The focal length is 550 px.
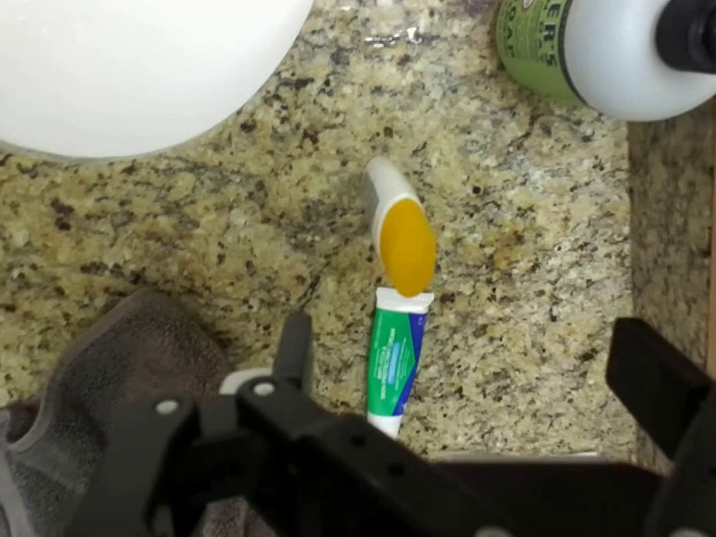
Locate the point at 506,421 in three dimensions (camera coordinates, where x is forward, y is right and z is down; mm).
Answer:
(417, 113, 117)

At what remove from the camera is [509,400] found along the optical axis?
408 mm

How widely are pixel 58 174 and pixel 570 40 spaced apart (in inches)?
11.09

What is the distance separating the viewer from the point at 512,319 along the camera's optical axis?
0.379 metres

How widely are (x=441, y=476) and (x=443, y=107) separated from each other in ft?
0.874

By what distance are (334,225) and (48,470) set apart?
244 mm

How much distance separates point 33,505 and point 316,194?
11.83 inches

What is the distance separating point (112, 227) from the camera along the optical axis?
33.7 cm

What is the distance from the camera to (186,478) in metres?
0.105

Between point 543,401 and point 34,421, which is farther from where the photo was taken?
point 543,401

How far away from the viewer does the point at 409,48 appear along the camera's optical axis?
0.988ft

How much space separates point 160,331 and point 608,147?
0.966ft

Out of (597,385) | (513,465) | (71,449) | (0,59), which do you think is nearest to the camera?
(513,465)

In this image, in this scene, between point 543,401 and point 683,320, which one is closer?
point 683,320

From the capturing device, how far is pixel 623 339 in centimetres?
15.1

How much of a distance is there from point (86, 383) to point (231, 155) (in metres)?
0.172

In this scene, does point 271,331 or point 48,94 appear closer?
point 48,94

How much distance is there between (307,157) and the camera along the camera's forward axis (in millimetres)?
324

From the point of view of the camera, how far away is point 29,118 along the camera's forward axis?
0.311m

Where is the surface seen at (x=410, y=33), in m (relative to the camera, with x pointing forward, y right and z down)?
(0.298, 0.029, -0.128)

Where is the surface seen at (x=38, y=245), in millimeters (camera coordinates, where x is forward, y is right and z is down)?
(340, -197, -14)

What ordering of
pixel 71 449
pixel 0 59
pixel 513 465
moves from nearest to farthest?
1. pixel 513 465
2. pixel 0 59
3. pixel 71 449

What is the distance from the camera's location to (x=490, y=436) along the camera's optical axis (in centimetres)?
42.2
